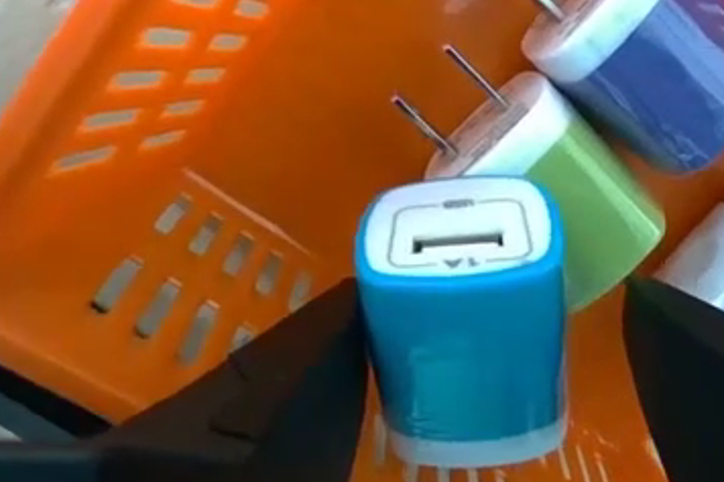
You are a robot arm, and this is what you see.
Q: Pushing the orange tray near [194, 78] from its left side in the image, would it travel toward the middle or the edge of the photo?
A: the middle
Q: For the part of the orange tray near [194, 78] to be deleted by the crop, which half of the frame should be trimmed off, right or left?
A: left
